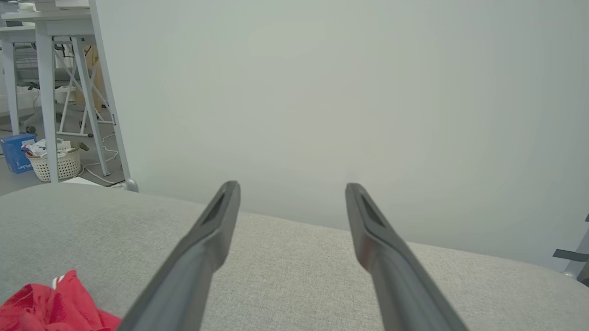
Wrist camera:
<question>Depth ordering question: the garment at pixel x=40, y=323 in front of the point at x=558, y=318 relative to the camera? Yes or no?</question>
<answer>yes</answer>
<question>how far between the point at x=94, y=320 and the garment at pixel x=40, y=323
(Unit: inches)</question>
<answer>2.1 in</answer>
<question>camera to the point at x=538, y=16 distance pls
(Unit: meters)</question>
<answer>0.429 m</answer>
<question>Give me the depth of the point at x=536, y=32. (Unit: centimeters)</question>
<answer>43.8 cm</answer>
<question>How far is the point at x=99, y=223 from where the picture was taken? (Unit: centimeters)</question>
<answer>42.7 cm</answer>
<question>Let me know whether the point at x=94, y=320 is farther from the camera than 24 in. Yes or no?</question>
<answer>no</answer>
